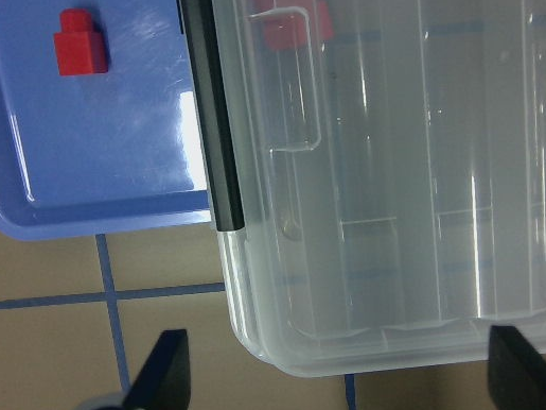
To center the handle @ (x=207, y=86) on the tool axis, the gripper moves 7 centimeters to the left and 9 centimeters up.
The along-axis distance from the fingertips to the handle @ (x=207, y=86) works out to 14 centimeters.
